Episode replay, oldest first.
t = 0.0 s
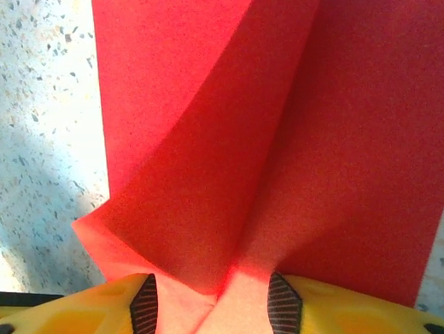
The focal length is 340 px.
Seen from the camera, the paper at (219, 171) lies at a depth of 81mm.
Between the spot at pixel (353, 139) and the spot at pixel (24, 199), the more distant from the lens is the spot at pixel (24, 199).
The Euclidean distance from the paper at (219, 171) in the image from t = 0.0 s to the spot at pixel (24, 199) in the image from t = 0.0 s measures 121mm.
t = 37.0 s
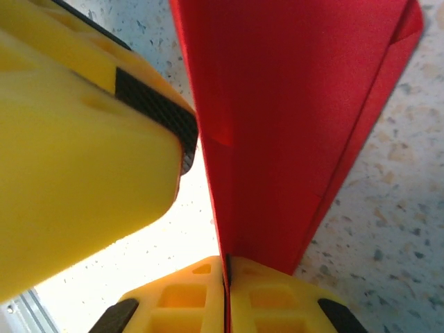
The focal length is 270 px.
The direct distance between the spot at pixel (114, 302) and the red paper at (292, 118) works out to 160mm.
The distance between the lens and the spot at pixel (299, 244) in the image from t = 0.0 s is 84mm.
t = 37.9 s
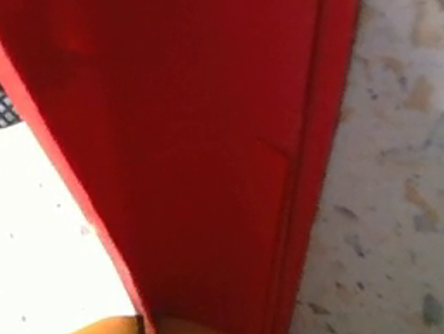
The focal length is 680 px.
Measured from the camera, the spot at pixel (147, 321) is 85mm away.
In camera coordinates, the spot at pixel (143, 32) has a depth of 72mm.
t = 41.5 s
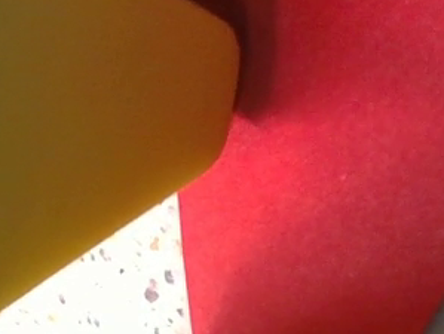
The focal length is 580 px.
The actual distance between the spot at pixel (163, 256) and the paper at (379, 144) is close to 39mm.
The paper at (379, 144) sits 61mm from the camera.
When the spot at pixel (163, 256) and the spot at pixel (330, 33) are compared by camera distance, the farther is the spot at pixel (163, 256).
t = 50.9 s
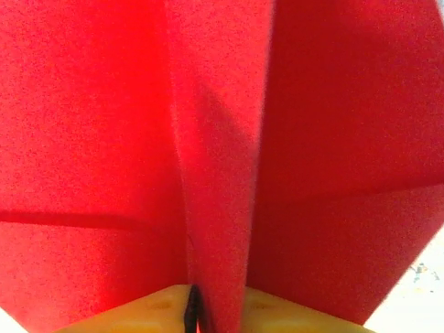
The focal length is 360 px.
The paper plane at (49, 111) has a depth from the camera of 85mm.
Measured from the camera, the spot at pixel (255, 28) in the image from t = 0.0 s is 67mm away.
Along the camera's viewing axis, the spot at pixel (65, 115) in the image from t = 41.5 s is 42mm out.
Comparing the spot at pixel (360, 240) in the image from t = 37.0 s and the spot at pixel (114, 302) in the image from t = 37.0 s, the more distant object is the spot at pixel (114, 302) in the image from t = 37.0 s.
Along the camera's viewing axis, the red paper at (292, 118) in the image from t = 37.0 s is 74mm out.
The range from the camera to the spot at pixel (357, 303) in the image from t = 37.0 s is 76mm.
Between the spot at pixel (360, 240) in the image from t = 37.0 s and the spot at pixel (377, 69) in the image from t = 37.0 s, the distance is 43mm.
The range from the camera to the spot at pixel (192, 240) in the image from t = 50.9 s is 91mm.
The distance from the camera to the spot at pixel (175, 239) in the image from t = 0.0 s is 93mm.
